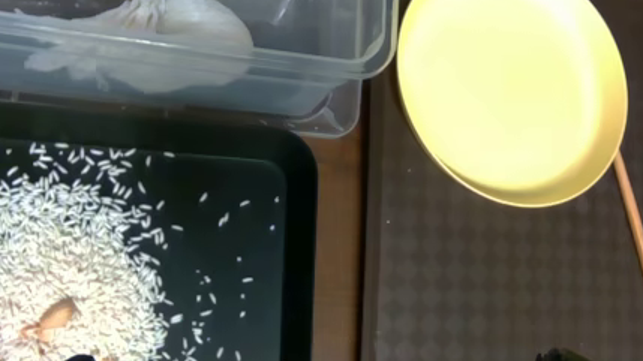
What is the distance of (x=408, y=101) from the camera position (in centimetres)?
33.8

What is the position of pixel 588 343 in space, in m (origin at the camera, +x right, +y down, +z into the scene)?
(0.193, 0.118, 0.346)

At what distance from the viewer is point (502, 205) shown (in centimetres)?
34.7

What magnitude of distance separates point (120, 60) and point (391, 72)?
7.10 inches

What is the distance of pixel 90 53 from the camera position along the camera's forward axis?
0.224 meters

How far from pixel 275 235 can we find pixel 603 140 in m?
0.254

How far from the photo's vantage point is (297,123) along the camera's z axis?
315 millimetres

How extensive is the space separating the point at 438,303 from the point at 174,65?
8.65 inches

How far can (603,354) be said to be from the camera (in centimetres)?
34.7

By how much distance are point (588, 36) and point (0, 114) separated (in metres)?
0.402

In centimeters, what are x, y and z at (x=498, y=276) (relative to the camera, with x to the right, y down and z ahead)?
(12.3, 6.7, 33.7)

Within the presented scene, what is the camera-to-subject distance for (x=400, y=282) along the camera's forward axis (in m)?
0.317

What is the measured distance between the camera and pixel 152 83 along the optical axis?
26.3cm

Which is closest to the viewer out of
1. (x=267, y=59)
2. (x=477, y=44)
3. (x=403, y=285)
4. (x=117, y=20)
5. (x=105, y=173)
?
(x=267, y=59)

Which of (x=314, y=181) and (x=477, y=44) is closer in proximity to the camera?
(x=314, y=181)

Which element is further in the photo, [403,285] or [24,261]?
[403,285]

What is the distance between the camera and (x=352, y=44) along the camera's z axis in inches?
9.84

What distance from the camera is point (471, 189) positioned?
343 mm

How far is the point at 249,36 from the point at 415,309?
202 mm

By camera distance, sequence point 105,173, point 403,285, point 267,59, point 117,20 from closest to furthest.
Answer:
1. point 267,59
2. point 117,20
3. point 105,173
4. point 403,285

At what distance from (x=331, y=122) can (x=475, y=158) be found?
10.7cm

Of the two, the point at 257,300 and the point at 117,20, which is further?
the point at 257,300

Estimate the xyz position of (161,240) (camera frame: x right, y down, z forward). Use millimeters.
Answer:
(-95, 36, 284)
